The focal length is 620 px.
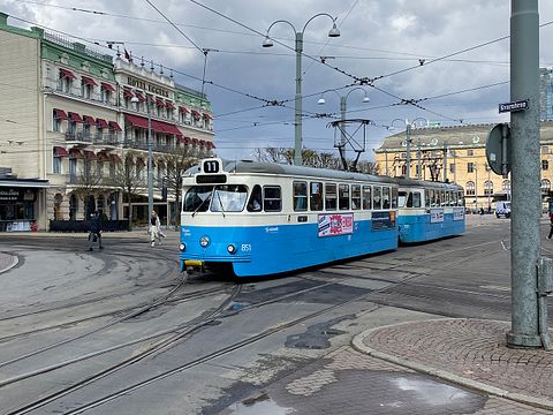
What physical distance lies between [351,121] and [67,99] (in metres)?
37.2

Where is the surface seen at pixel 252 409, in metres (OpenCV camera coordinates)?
(-0.23, 1.96, 6.06)

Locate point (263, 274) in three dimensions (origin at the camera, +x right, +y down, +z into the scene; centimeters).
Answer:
(-35, 173, 1600)

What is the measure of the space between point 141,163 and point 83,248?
34731mm

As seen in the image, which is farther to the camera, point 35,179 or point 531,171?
point 35,179

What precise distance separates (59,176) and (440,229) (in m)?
34.3

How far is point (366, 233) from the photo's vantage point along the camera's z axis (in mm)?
22136

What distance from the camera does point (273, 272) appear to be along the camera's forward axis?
16205 millimetres

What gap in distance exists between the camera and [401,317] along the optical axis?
1116cm

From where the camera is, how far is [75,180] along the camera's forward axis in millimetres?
54794

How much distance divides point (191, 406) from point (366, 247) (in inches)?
655

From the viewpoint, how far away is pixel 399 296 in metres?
13.7

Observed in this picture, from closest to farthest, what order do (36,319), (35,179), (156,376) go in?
(156,376), (36,319), (35,179)

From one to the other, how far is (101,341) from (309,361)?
3.22m

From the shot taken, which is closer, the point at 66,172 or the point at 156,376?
the point at 156,376

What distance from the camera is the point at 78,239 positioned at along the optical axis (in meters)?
38.7

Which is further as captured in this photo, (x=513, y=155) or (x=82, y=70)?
(x=82, y=70)

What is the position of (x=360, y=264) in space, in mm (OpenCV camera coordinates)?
(2705, 1858, 20536)

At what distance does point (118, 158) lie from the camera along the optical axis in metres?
60.1

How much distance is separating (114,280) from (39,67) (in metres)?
40.6

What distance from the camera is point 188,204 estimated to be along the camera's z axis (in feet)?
52.1

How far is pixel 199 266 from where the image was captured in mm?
15561

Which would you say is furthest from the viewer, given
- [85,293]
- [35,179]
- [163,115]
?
[163,115]
